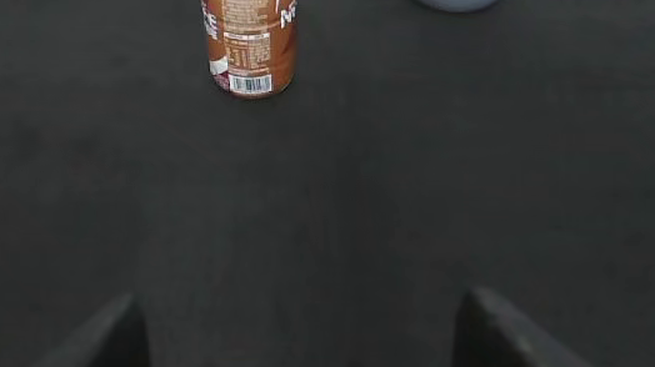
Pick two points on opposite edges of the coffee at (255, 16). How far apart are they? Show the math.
Actual span ~ 4.9 cm
Edge pixels: (203, 16), (295, 16)
Span in the image = 295 - 203 = 92 px
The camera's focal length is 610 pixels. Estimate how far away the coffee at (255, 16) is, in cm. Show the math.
Depth = focal length * actual span / span in the image = 610 * 4.9 / 92 = 32.5 cm
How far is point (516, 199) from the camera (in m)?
0.306
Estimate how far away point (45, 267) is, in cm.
27.9
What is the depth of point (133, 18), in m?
0.397
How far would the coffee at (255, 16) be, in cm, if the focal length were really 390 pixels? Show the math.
Depth = focal length * actual span / span in the image = 390 * 4.9 / 92 = 20.8 cm
